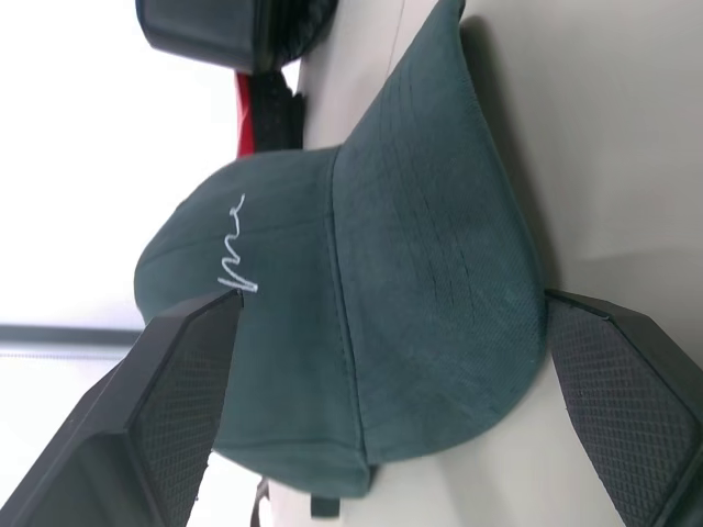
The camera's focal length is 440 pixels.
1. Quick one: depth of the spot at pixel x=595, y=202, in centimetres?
about 10.0 cm
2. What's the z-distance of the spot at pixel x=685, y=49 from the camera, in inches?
about 3.4 in
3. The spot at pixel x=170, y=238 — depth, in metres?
about 0.215 m
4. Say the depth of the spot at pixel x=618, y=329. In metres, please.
about 0.072 m
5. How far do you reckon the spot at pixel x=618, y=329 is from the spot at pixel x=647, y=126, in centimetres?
about 4.9 cm
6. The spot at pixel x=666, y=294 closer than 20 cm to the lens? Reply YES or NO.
YES
